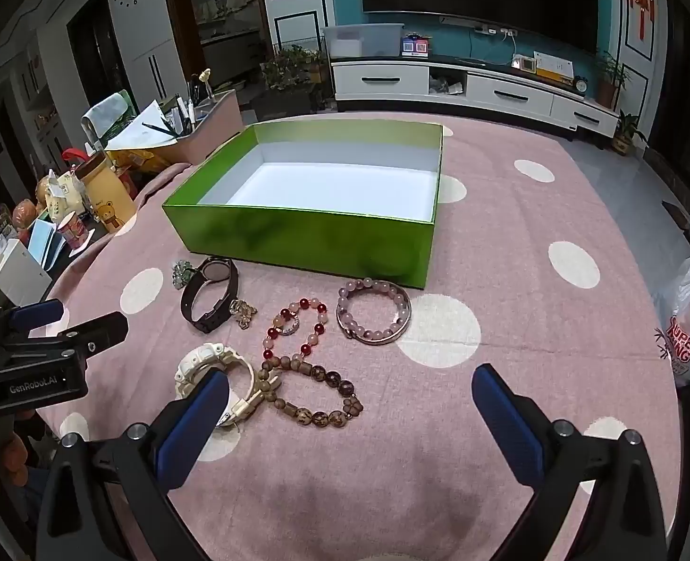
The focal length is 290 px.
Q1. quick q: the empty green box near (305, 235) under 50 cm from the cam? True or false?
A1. True.

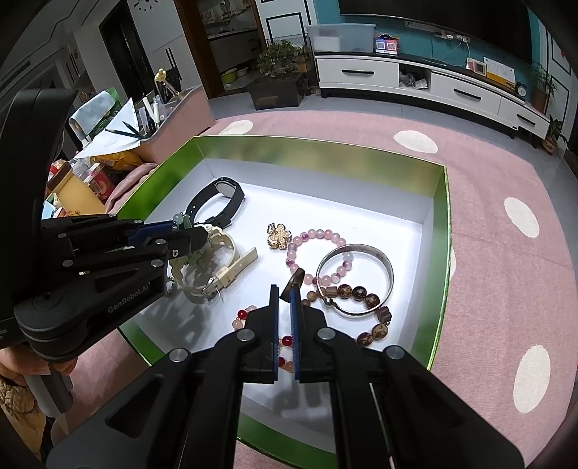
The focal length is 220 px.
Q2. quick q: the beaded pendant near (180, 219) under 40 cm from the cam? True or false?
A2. True.

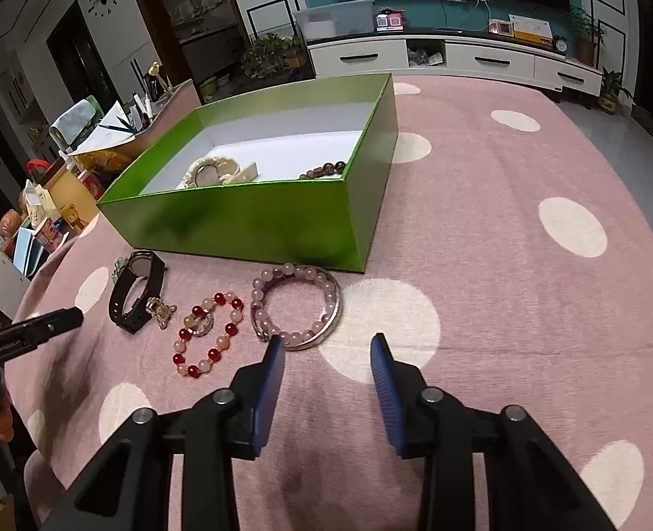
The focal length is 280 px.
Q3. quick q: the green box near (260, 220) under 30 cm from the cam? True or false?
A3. True.

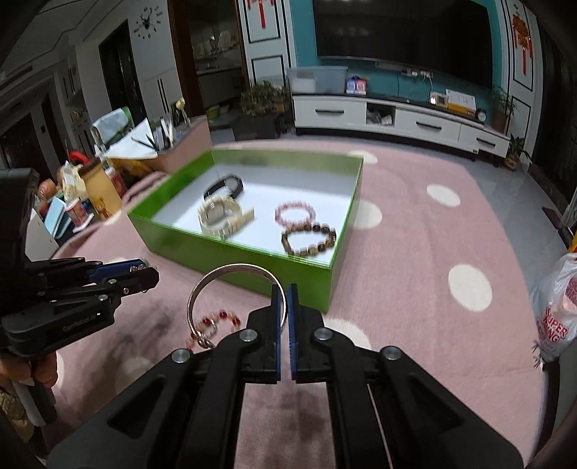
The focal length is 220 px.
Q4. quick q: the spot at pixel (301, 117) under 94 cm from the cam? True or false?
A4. False.

